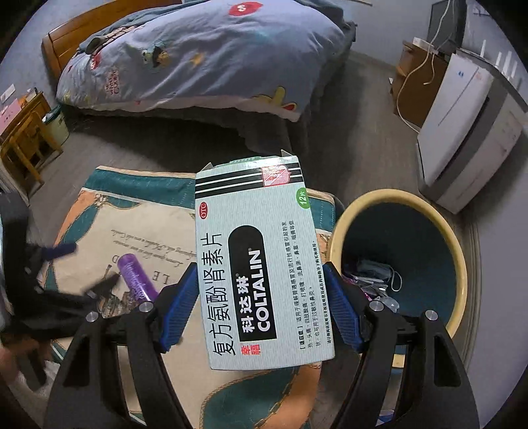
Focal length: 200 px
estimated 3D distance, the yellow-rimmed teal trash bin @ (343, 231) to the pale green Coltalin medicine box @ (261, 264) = 16 cm
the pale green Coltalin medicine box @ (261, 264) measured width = 7 cm
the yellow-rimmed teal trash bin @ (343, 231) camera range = 23 cm
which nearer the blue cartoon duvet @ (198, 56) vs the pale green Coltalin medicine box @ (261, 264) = the pale green Coltalin medicine box
